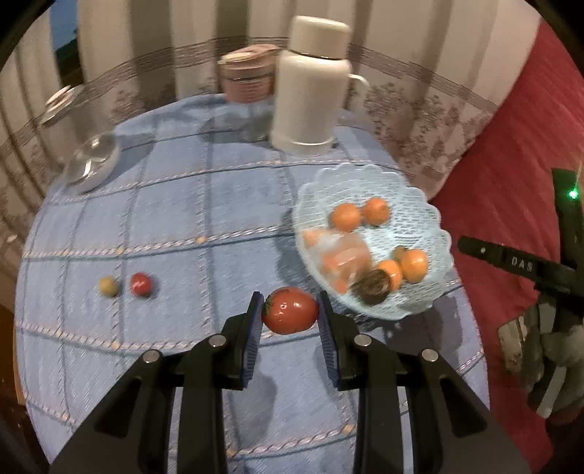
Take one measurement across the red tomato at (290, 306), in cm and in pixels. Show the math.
True span: about 2.5 cm
Endpoints: (290, 286), (290, 334)
Span in the image = 334 - 286 = 48 px
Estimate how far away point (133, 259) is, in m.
0.249
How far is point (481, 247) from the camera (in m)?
0.161
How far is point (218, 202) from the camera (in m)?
0.306
